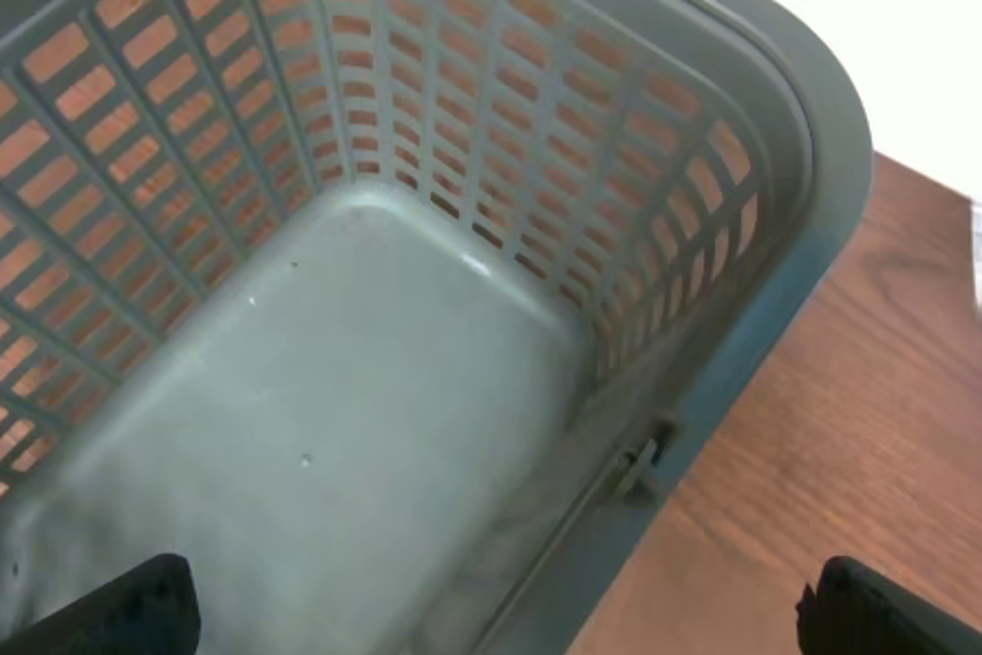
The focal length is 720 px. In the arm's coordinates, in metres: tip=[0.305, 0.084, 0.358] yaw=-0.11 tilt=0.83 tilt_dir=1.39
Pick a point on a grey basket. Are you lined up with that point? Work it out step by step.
Grey basket: at (338, 232)
Going straight down, the gripper lands at: (444, 616)
Error right in the picture ≈ -0.079 m
Error up in the picture ≈ 0.244 m
Picture right, in the arm's axes = (cos(yaw), sin(yaw)) = (cos(-0.11), sin(-0.11)) = (0.994, -0.110)
Picture up, in the arm's axes = (-sin(yaw), cos(yaw)) = (0.110, 0.994)
Move = error right · picture right + error up · picture up = -0.079 · (0.994, -0.110) + 0.244 · (0.110, 0.994) = (-0.052, 0.251) m
Goal = tip + move = (0.305, 0.084) + (-0.052, 0.251) = (0.253, 0.335) m
Length of the move = √((-0.052)² + 0.251²) = 0.256 m
Lined up (within 0.02 m)? 0.256 ≥ 0.02, so no
